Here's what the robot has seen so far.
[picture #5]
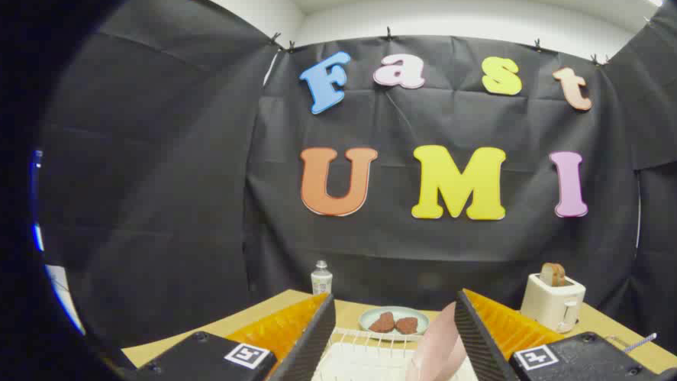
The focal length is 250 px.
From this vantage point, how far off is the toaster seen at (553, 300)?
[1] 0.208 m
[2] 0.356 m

[2] 0.356 m

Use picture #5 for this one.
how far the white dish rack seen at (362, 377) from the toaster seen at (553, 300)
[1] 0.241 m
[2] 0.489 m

[2] 0.489 m

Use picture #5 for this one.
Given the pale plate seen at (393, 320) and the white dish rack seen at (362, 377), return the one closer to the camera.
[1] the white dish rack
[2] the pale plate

[1] the white dish rack

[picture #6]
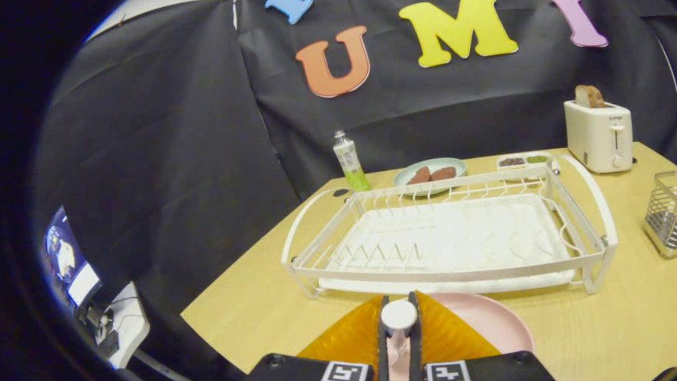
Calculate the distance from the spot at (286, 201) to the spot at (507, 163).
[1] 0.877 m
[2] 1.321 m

[1] 0.877 m

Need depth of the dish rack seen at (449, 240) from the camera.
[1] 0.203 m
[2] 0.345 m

[2] 0.345 m

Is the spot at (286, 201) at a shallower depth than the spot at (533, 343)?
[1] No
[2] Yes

[1] No

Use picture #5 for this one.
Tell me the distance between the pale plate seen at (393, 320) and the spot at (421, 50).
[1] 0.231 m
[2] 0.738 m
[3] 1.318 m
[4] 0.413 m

[3] 1.318 m

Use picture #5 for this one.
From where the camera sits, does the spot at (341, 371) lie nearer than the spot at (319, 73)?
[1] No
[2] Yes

[2] Yes

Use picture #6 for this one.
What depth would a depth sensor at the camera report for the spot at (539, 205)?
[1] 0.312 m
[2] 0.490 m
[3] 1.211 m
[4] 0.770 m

[1] 0.312 m

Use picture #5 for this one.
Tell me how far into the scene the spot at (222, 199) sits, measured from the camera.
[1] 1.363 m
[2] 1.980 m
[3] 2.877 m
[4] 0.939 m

[4] 0.939 m

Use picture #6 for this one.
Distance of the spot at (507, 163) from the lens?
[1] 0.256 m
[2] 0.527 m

[2] 0.527 m

